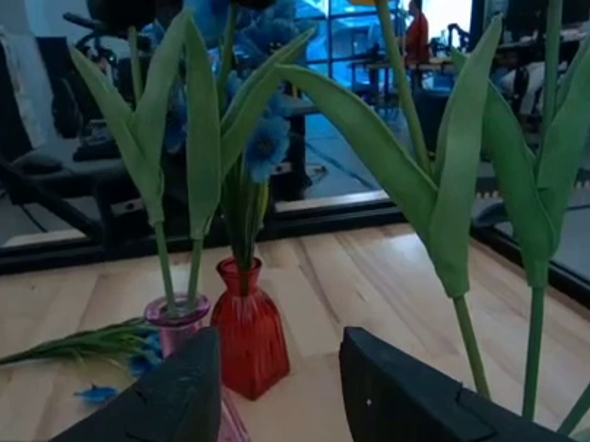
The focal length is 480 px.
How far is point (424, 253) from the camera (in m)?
0.619
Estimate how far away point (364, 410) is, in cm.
8.9
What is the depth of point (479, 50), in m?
0.183
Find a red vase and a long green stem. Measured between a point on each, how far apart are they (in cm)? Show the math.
Red vase: pixel (246, 315), depth ≈ 37.5 cm
Long green stem: pixel (405, 95), depth ≈ 18.0 cm
Difference in the image plane ≈ 12.0 cm
Depth difference = 37.5 - 18.0 = 19.5 cm
Total distance = √(difference in the image plane² + depth difference²) = √(12.0² + 19.5²) = 22.9 cm
